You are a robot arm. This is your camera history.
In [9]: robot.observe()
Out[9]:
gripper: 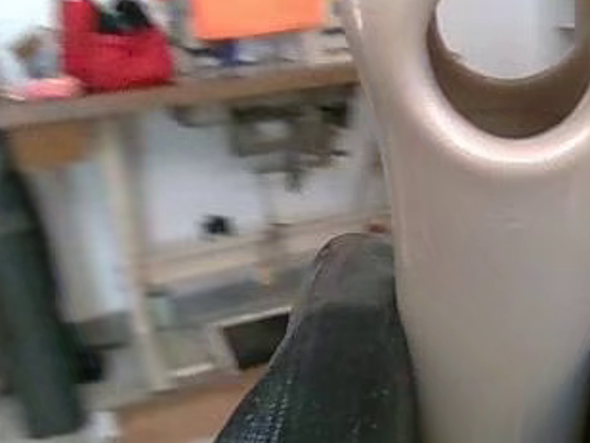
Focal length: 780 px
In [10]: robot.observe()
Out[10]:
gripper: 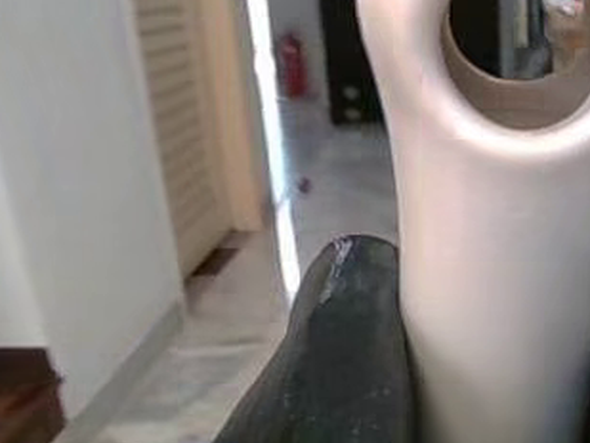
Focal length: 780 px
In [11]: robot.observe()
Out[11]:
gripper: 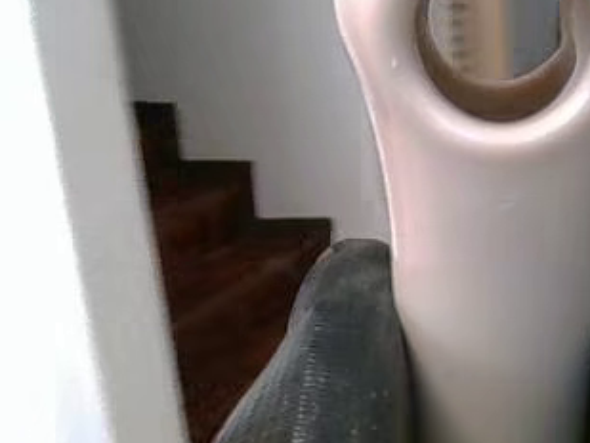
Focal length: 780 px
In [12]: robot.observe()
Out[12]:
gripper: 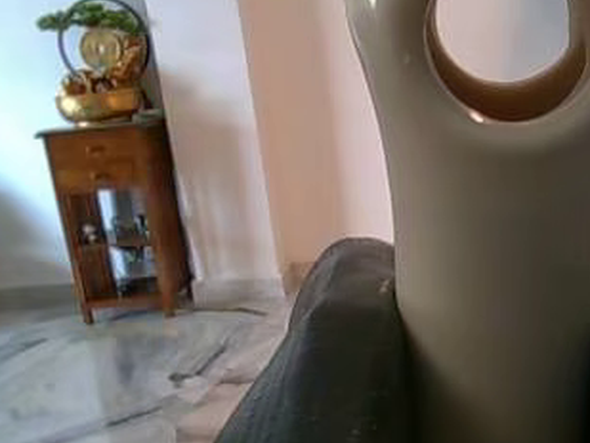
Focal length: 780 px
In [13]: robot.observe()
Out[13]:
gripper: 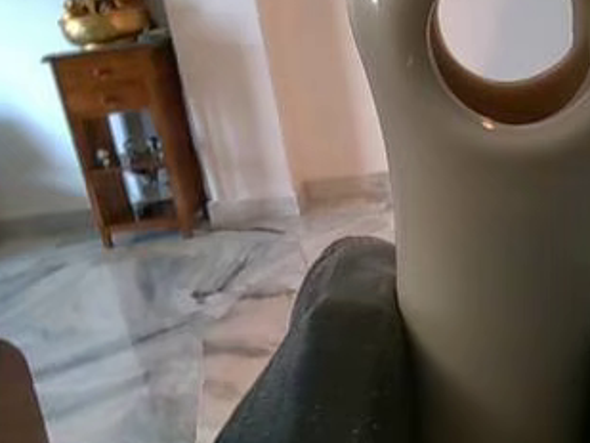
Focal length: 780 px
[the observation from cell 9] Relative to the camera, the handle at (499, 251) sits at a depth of 6.3cm.
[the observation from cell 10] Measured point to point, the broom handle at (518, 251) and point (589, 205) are 0.7cm apart.
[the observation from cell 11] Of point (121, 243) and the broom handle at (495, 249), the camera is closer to the broom handle at (495, 249).
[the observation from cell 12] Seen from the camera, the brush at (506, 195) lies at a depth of 6.3cm.
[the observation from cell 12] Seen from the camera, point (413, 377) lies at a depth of 7.3cm.
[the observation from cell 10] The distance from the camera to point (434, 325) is 7.0cm.
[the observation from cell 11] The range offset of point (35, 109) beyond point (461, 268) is 92.0cm.
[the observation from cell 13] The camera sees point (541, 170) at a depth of 6.2cm.
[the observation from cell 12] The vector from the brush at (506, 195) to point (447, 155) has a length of 0.6cm.
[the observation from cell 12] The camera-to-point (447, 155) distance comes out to 6.5cm.
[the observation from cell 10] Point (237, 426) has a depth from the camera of 7.0cm.
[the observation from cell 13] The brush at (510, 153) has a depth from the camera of 6.2cm.
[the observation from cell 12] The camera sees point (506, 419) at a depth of 7.1cm.
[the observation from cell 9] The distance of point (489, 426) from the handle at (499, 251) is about 1.9cm.
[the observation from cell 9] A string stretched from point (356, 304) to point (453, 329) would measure 0.9cm.
